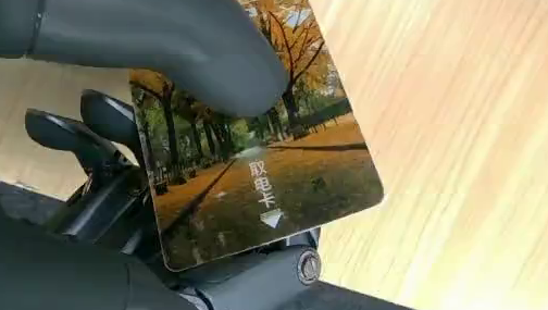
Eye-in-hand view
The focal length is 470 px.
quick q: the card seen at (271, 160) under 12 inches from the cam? Yes.
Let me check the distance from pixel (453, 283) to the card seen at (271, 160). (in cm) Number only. 20.1
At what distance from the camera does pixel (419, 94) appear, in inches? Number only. 9.0
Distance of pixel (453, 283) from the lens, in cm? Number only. 27.5
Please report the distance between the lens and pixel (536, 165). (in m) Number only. 0.275
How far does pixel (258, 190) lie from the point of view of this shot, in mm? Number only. 120
